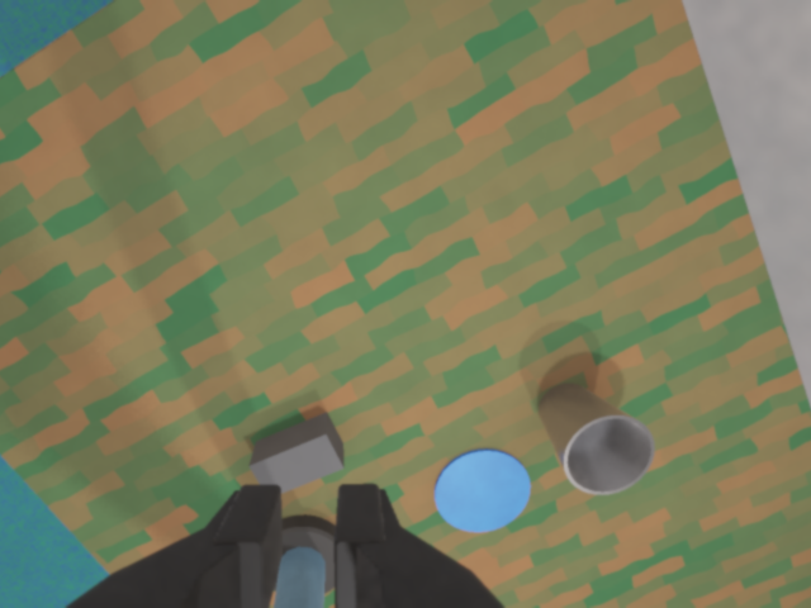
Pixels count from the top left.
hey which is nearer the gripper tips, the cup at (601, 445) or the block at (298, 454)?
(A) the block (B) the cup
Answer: (A)
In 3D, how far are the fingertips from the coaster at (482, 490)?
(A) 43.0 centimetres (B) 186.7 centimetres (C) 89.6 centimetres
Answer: (A)
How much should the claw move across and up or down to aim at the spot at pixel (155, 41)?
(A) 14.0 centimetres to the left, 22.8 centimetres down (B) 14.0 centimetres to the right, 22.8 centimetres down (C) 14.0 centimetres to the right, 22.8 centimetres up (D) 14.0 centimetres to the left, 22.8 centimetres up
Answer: (D)
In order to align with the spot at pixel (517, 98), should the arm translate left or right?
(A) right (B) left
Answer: (A)
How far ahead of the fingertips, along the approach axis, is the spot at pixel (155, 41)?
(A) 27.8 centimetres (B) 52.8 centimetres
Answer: (A)
